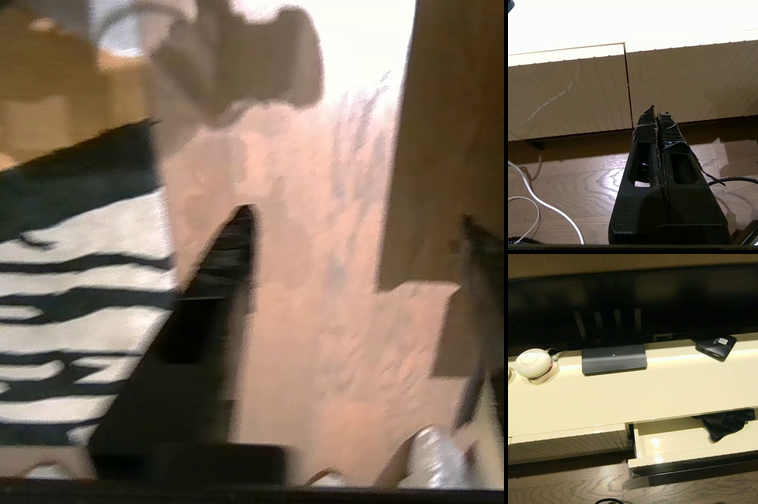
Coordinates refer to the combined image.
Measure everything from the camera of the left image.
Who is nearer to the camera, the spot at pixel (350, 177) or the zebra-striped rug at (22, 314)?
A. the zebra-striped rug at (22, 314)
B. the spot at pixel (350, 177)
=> B
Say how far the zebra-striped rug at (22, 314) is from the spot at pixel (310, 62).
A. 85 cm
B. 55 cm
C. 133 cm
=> B
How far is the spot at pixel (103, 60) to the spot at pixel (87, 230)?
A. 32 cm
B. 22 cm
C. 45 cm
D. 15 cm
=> B
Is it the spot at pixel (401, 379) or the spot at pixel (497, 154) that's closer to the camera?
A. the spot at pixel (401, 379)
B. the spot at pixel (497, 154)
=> B
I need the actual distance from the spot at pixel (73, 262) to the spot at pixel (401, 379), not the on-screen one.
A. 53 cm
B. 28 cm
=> A
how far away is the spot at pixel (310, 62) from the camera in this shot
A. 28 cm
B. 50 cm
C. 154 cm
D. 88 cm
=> B
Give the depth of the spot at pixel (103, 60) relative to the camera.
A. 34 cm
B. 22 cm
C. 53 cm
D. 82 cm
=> C
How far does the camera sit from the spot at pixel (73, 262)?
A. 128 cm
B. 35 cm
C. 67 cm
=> C
